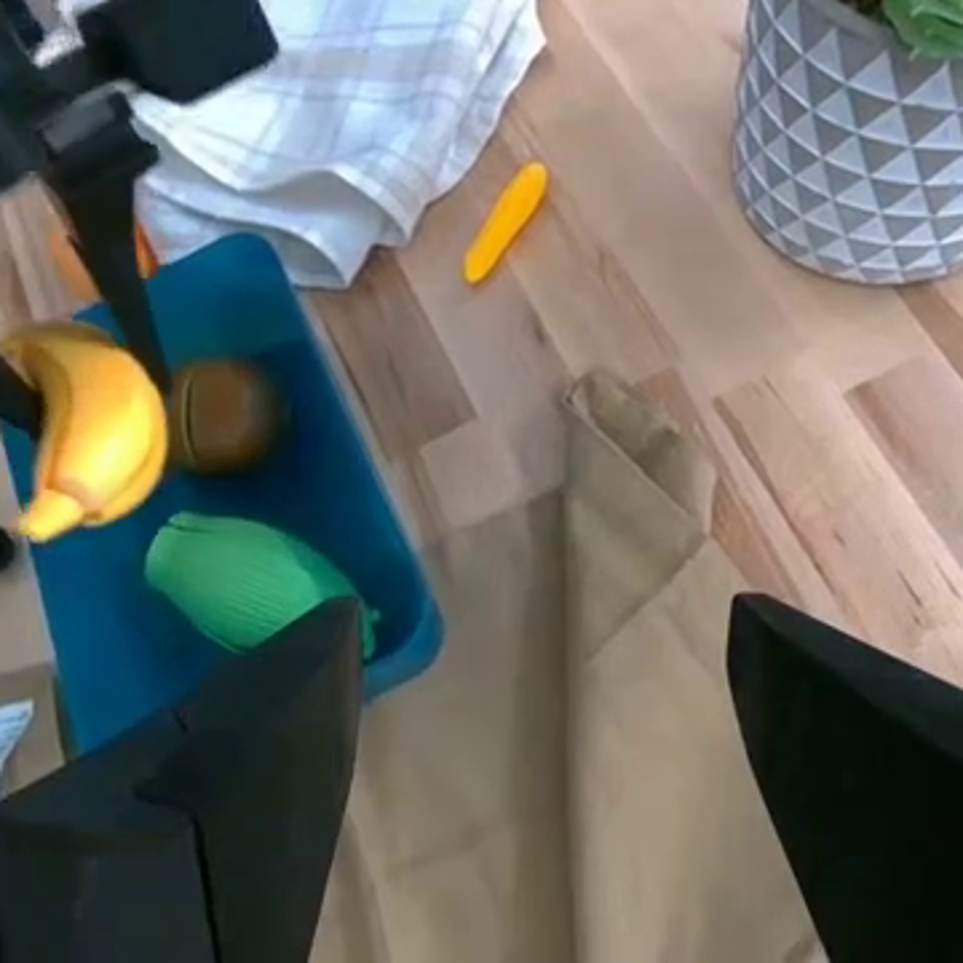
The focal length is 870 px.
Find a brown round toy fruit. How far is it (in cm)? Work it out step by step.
Position in the image: (223, 410)
Edge pixels: (224, 362), (224, 472)
Size in the image = 472 - 362 = 110 px
Physical size: about 4.4 cm
Distance = focal length * physical size / size in the image = 870 * 4.4 / 110 = 34.8 cm
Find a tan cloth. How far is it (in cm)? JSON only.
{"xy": [560, 838], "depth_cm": 31.4}
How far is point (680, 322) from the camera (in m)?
0.372
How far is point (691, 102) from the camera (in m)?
0.403
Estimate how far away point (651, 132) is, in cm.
40.2
